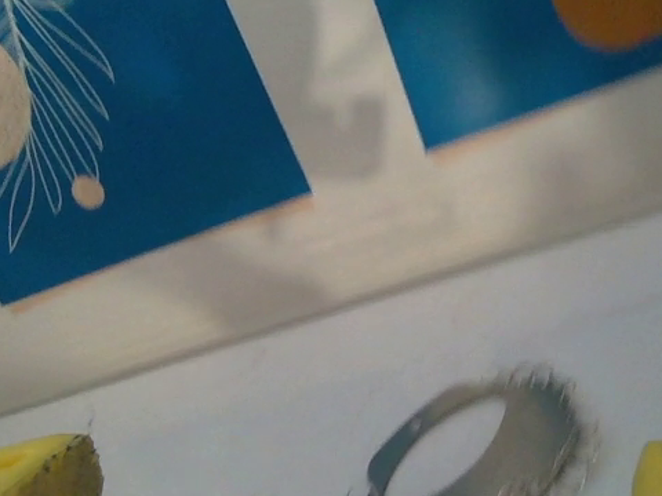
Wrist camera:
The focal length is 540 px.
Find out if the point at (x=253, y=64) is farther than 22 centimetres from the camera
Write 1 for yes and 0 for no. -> 1
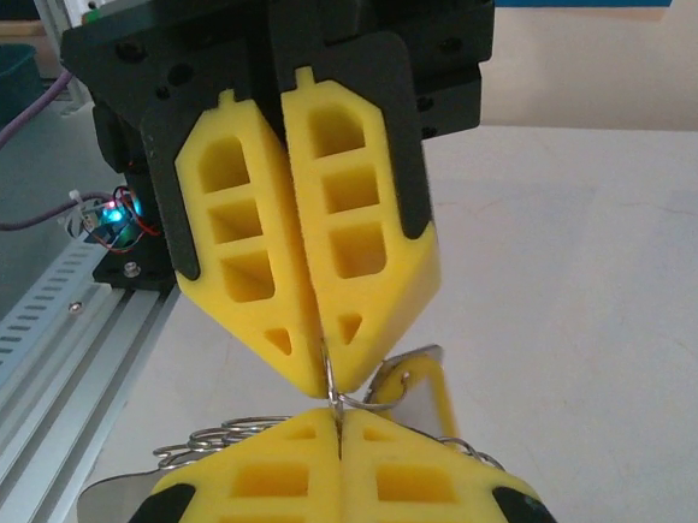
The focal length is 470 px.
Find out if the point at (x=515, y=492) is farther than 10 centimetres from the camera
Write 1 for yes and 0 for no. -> 0
